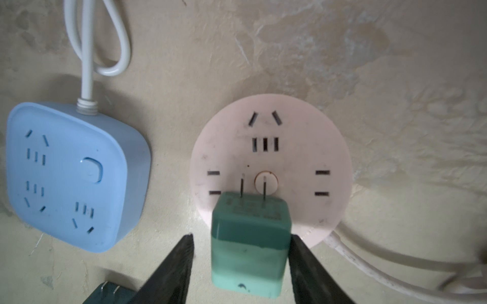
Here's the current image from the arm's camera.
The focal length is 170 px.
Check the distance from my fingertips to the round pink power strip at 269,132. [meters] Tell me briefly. My estimate: 0.063 m.
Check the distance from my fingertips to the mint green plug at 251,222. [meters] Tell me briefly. My estimate: 0.020 m.
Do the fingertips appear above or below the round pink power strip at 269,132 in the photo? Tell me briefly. The fingertips appear below the round pink power strip at 269,132 in the photo.
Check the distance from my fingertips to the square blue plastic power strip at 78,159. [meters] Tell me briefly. My estimate: 0.124 m.
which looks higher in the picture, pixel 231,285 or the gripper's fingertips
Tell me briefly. The gripper's fingertips are higher in the picture.
